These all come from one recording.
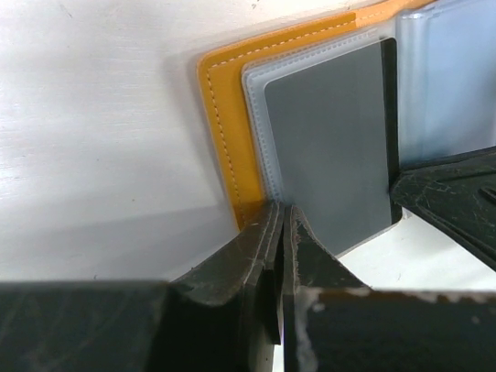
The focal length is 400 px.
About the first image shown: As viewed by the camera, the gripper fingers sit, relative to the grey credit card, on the left.
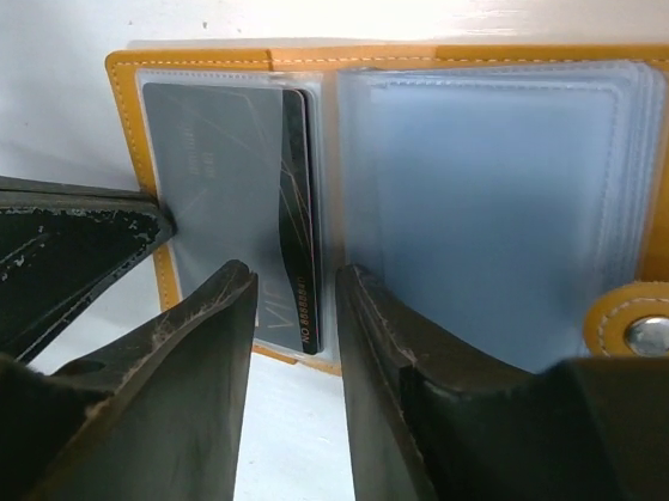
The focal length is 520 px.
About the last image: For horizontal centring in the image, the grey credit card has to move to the right.
